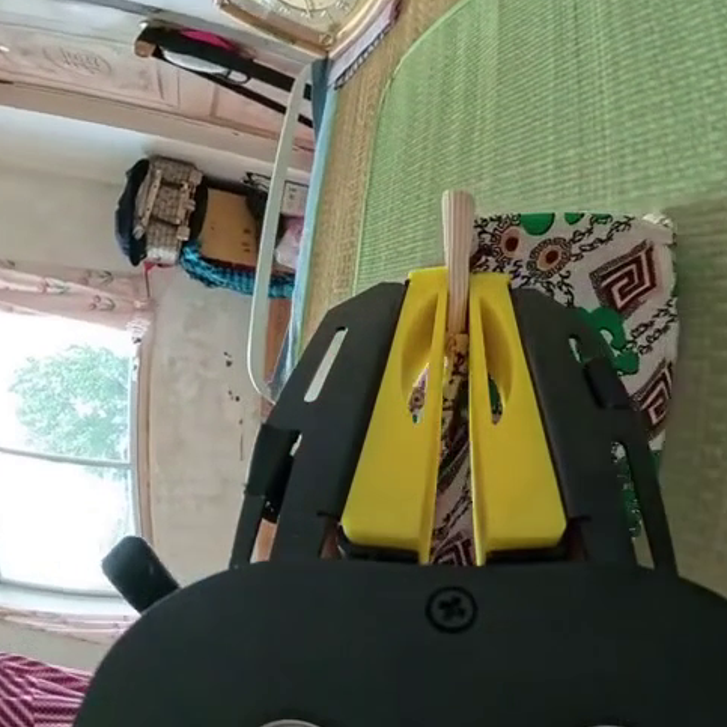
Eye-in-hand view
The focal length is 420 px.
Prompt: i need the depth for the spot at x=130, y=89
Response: 122.3cm

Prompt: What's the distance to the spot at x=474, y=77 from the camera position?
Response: 37.0cm

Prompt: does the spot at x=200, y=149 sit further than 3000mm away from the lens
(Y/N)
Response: N

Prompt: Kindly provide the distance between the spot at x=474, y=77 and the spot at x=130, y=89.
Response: 147.0cm

